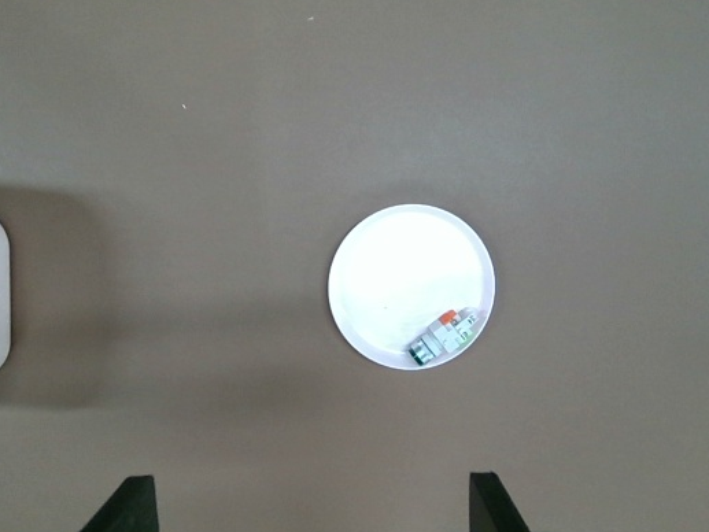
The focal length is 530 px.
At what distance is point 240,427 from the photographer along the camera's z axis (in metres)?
0.62

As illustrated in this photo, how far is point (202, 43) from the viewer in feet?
1.91

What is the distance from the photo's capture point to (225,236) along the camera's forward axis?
1.967ft

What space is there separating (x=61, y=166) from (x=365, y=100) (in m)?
0.35

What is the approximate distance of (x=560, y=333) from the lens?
0.61 metres

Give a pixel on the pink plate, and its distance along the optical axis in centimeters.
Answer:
(412, 287), 60.0 centimeters

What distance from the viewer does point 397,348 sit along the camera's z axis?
0.60 metres

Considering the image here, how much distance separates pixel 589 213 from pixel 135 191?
0.51 m

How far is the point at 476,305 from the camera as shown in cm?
59.9

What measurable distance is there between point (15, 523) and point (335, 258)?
1.675 feet

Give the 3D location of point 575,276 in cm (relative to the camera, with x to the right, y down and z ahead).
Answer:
(25.1, 1.2, 60.5)

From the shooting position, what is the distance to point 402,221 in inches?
23.33

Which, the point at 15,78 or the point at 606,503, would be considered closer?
the point at 15,78

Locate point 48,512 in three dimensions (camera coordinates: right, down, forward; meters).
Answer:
(-0.373, 0.301, 0.625)

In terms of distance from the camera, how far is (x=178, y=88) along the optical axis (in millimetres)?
586

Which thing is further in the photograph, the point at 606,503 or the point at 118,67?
the point at 606,503

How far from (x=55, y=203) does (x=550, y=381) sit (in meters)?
0.60
